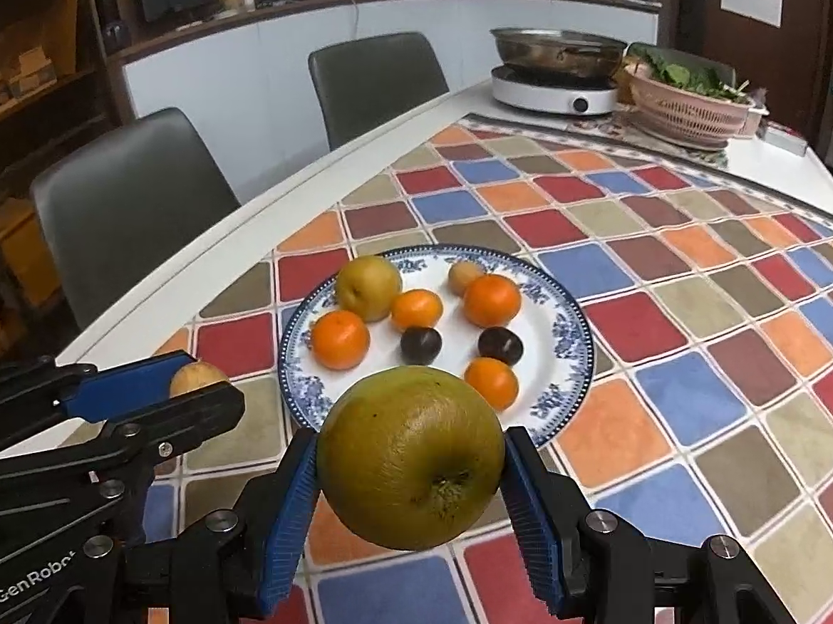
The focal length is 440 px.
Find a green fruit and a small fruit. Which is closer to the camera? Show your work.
Green fruit: pixel (410, 447), depth ≈ 9.2 cm
Small fruit: pixel (338, 338), depth ≈ 28.3 cm
Comparison: 9.2 < 28.3
Answer: green fruit
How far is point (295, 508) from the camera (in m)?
0.088
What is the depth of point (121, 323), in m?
0.366
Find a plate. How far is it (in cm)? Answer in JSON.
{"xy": [556, 367], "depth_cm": 27.8}
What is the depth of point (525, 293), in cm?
33.5
